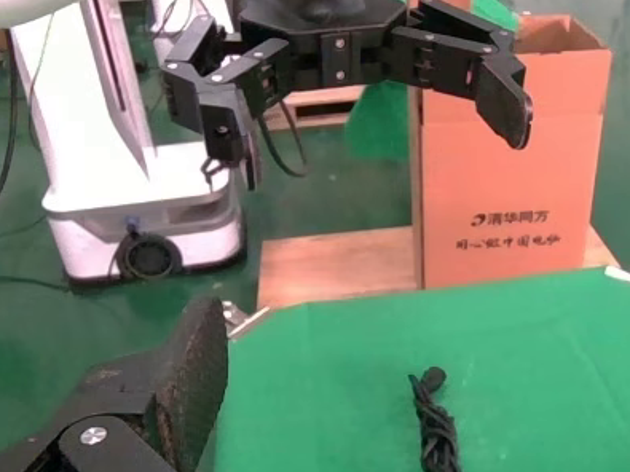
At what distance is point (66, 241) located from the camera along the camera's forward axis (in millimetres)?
2280

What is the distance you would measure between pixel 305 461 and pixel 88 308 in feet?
5.35

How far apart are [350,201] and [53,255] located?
3.385ft

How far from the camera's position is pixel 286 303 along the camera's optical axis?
6.739 ft

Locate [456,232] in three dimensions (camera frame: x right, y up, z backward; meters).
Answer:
(0.336, 0.010, -1.615)

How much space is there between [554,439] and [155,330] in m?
1.55

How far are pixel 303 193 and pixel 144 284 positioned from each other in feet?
2.27

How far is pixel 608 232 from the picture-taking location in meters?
2.06

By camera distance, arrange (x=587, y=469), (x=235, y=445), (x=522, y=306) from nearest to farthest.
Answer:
1. (x=587, y=469)
2. (x=235, y=445)
3. (x=522, y=306)

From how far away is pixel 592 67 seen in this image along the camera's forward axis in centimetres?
138.3

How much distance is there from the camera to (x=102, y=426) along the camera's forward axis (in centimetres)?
10.4

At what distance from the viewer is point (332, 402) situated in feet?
2.61

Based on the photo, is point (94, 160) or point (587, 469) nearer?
point (587, 469)

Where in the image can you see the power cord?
(436, 445)

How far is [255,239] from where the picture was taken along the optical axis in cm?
239.5

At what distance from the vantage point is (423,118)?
147.9 centimetres

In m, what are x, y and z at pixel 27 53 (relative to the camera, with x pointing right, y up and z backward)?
(-0.768, 0.492, -2.039)

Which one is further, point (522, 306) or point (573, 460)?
point (522, 306)

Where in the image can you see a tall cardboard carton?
(501,153)
